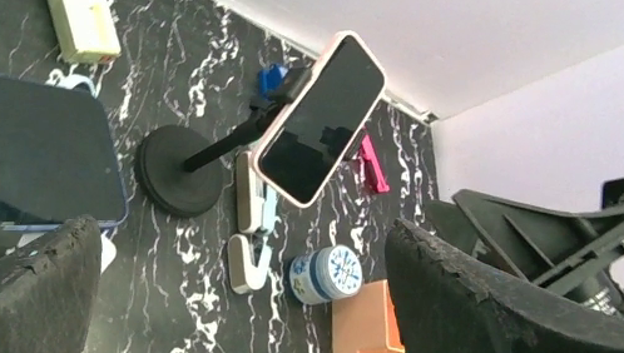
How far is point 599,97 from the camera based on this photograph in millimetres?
931

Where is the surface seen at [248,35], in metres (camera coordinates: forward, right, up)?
(0.799, -0.096, 0.210)

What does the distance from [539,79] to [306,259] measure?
23.62 inches

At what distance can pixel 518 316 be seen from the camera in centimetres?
8.5

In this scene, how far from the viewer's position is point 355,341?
0.69 meters

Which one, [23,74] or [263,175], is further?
[23,74]

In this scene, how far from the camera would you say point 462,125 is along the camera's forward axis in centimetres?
110.2

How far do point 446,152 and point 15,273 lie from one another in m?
1.05

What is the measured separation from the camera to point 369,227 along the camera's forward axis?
0.86m

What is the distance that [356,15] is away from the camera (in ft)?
2.79

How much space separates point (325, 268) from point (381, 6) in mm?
419

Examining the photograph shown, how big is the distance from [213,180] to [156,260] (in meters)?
0.12

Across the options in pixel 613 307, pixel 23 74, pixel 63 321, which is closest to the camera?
pixel 63 321

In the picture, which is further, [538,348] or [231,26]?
[231,26]

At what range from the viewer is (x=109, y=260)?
0.52 meters

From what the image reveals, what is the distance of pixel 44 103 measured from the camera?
0.758 ft

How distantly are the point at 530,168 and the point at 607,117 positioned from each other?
13.8 cm

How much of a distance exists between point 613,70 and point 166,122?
73.0 centimetres

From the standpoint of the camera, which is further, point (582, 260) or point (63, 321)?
point (582, 260)

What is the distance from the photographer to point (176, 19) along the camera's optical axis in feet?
2.30

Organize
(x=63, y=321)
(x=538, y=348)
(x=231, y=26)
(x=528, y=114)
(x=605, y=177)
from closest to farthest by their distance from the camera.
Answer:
(x=538, y=348) < (x=63, y=321) < (x=231, y=26) < (x=605, y=177) < (x=528, y=114)

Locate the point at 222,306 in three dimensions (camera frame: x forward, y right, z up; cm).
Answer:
(61.2, -10.3, -14.7)

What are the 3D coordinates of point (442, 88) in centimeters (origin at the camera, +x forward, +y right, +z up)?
(103.8, 24.0, 16.5)
